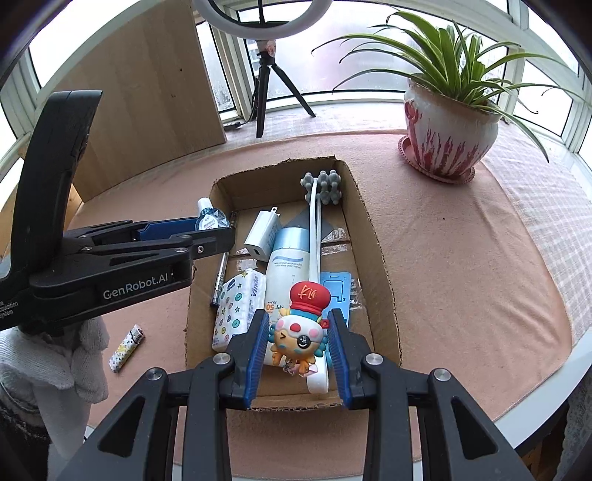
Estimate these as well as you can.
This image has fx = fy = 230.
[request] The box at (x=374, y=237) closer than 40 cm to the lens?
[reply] yes
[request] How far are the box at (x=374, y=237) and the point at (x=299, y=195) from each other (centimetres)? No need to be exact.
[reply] 14
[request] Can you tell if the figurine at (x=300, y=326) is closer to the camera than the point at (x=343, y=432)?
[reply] yes
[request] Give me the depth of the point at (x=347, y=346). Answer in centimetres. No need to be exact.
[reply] 9
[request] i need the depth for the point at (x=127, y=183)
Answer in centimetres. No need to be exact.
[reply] 46
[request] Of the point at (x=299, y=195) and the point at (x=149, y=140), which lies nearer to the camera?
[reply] point at (x=299, y=195)
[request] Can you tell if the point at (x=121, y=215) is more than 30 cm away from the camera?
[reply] yes
